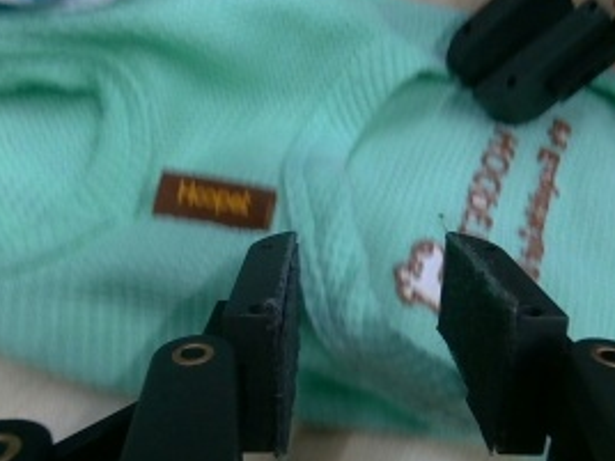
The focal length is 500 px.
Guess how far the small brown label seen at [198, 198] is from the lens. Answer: approximately 11.8 cm
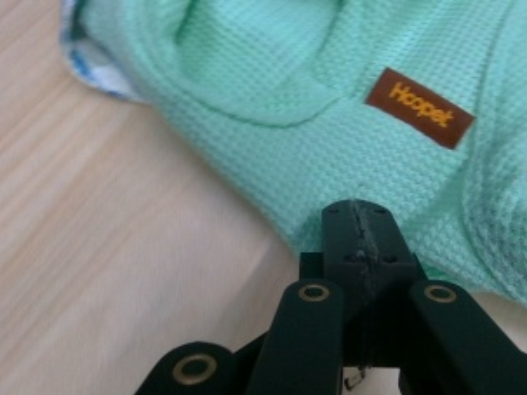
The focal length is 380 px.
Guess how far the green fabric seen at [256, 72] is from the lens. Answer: approximately 10.8 cm
